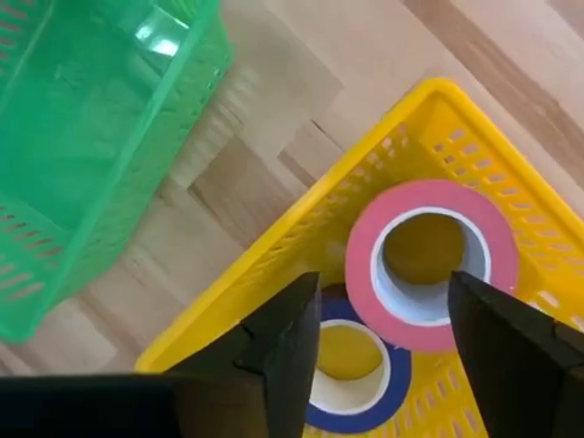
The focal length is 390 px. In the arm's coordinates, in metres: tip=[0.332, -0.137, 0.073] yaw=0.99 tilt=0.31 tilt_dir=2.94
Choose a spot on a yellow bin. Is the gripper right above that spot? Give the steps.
Yellow bin: at (565, 292)
Where the gripper would land: (393, 248)
Gap right in the picture ≈ 0.073 m
Gap up in the picture ≈ -0.015 m
Picture right, in the arm's axes = (cos(yaw), sin(yaw)) = (cos(0.99), sin(0.99)) = (0.549, 0.836)
Picture up, in the arm's axes = (-sin(yaw), cos(yaw)) = (-0.836, 0.549)
Move = gap right · picture right + gap up · picture up = 0.073 · (0.549, 0.836) + (-0.015) · (-0.836, 0.549) = (0.053, 0.053) m
New position = tip + move = (0.332, -0.137) + (0.053, 0.053) = (0.385, -0.084) m
Length of the move = √(0.053² + 0.053²) = 0.075 m
Lined up (within 0.02 m)? 0.075 ≥ 0.02, so no
